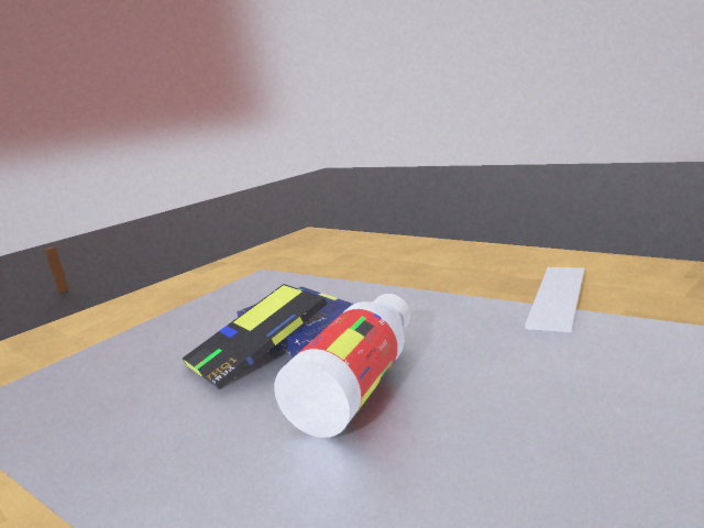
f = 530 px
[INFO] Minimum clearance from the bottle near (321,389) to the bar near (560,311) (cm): 9 centimetres
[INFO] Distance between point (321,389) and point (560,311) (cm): 21 centimetres
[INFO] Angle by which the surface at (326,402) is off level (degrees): 90 deg
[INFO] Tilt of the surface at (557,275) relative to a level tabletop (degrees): 0 deg
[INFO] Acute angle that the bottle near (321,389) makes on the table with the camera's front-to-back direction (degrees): 28 deg
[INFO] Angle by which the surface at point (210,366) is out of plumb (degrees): 74 deg
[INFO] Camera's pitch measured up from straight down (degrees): 72 deg
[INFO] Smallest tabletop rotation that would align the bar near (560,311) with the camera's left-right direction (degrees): 64 deg
